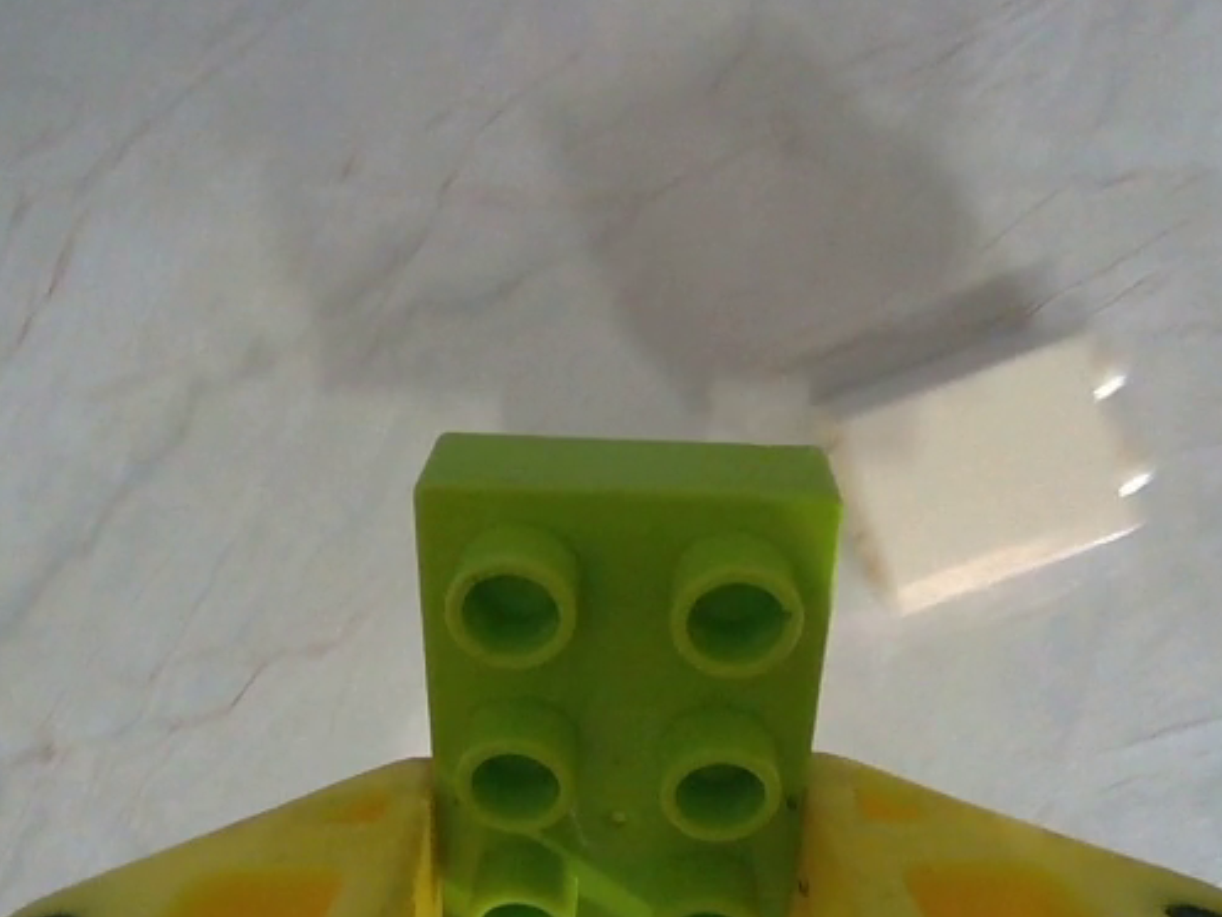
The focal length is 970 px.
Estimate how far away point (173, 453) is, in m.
0.15
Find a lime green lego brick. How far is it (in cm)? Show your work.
Pixel: (625, 593)
Edge pixels: (433, 735), (810, 735)
Size in pixels = 810 - 433 = 377 px
Real size ~ 3.0 cm
Distance = focal length * real size / size in pixels = 970 * 3.0 / 377 = 7.7 cm
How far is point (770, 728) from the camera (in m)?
0.08
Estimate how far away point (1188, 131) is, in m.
0.15
